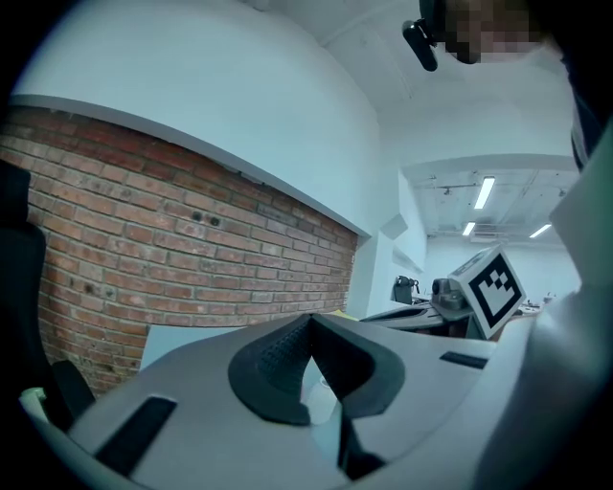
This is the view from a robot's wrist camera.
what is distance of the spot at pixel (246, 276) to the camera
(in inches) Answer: It's about 23.9 inches away.
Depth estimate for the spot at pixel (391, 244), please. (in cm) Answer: I'd say 131.8 centimetres.
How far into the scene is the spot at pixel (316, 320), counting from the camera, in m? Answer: Its depth is about 0.098 metres.
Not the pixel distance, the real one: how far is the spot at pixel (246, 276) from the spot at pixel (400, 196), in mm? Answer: My estimate is 1267 millimetres.
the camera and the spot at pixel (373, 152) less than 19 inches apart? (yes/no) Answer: No.
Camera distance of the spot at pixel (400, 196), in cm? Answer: About 107.1 centimetres.
